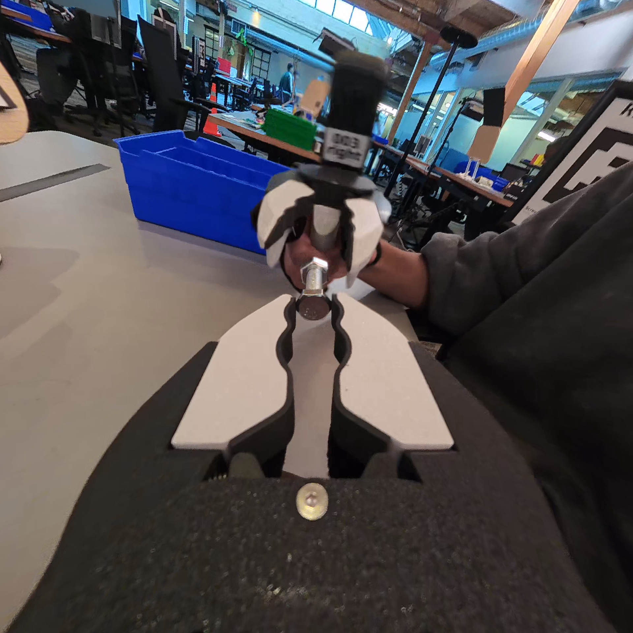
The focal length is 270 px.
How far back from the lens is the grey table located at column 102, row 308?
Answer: 26.1 centimetres
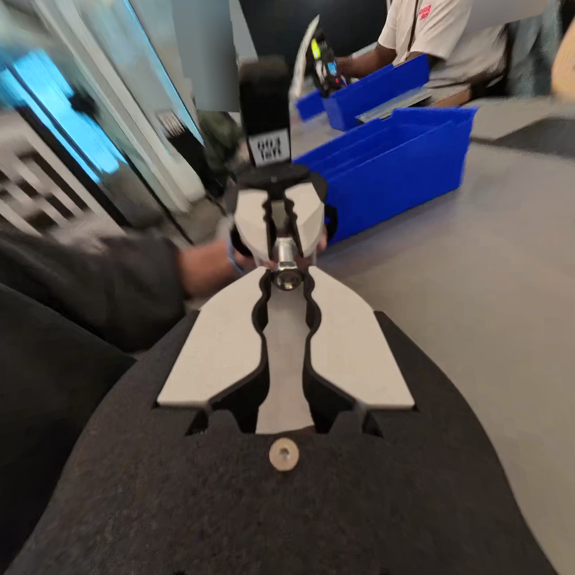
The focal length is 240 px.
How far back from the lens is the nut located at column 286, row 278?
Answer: 13.7 centimetres
